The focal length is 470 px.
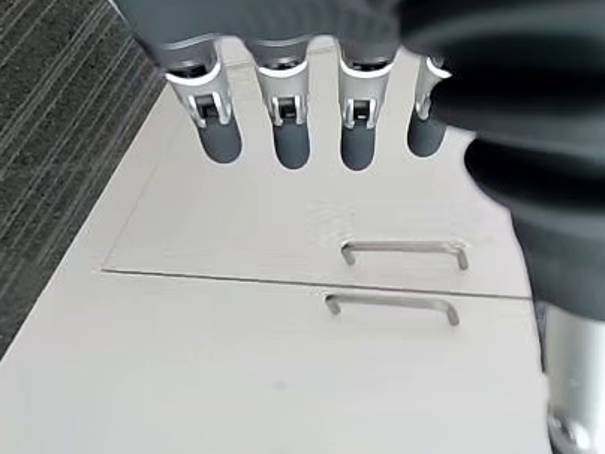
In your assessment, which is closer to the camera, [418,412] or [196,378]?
[418,412]

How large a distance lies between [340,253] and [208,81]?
1.267 ft

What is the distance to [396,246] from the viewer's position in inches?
19.10

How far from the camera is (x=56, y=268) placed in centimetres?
72.2

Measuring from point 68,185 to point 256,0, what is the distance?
29.19 inches

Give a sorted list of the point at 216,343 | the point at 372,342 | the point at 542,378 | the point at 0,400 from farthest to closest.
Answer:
the point at 0,400
the point at 216,343
the point at 372,342
the point at 542,378

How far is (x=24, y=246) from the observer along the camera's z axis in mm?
684

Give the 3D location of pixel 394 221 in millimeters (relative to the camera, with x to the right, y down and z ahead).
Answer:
(100, -6, 509)

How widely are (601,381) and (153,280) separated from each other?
611mm

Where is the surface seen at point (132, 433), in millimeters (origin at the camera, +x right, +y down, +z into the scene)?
(-180, 221, 511)

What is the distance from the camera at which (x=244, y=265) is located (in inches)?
22.49

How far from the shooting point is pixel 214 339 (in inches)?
20.91

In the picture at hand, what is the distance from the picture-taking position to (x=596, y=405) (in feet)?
0.215

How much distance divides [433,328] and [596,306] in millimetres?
384

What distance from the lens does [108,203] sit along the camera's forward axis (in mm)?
765

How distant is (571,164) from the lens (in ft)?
0.176

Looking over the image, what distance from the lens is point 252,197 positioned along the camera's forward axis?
0.632 meters

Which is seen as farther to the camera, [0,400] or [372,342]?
[0,400]

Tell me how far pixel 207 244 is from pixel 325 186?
17.1cm

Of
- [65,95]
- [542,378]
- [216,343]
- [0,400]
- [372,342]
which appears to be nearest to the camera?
[542,378]

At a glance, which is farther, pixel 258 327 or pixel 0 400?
pixel 0 400

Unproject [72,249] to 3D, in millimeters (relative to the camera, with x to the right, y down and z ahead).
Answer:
(-338, 36, 738)

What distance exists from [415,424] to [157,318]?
34.3 centimetres
